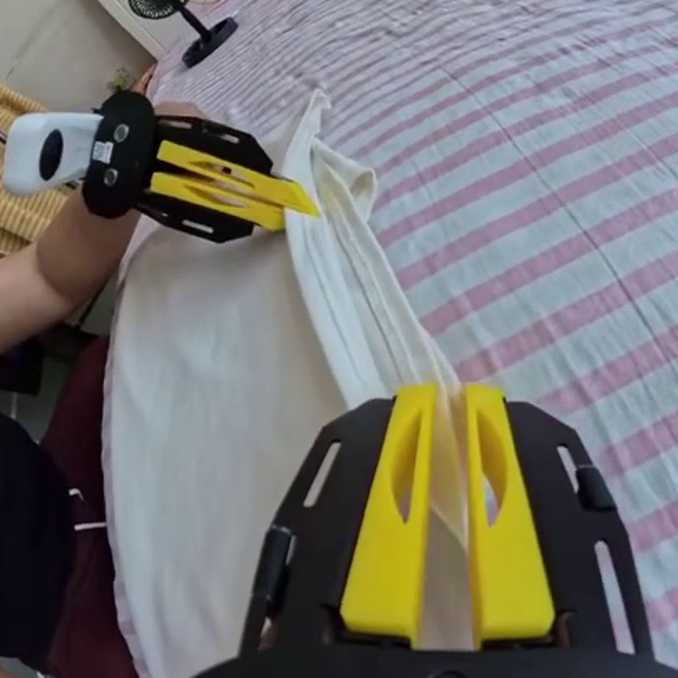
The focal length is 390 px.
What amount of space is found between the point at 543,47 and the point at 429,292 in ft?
1.063

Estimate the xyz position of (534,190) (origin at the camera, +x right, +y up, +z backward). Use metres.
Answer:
(0.140, 0.118, -0.258)

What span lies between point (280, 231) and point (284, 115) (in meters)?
0.288

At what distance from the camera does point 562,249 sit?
229 mm

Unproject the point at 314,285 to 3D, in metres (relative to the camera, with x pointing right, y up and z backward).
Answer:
(-0.020, 0.042, -0.311)

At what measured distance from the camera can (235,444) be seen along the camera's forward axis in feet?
1.074

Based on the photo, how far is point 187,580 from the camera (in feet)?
1.026

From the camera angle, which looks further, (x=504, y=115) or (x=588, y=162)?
(x=504, y=115)

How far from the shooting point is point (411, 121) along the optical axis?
36.7cm

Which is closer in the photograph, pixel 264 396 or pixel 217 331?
pixel 264 396

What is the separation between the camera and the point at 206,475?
339 mm

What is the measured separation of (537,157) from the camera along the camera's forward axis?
0.268 metres

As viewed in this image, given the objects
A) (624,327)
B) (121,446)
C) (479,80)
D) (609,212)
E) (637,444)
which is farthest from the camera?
(121,446)

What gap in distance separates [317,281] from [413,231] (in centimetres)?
8.5

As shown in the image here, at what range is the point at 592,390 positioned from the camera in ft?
0.615

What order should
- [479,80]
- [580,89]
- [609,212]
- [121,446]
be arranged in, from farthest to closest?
[121,446], [479,80], [580,89], [609,212]

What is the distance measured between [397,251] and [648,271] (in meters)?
0.185

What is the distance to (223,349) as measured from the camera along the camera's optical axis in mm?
384

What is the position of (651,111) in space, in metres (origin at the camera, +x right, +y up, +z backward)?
(0.239, 0.206, -0.224)

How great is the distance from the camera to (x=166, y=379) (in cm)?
43.0

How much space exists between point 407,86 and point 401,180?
17.2 centimetres

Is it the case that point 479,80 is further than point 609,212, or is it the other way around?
point 479,80

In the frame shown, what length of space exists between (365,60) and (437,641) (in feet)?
2.209
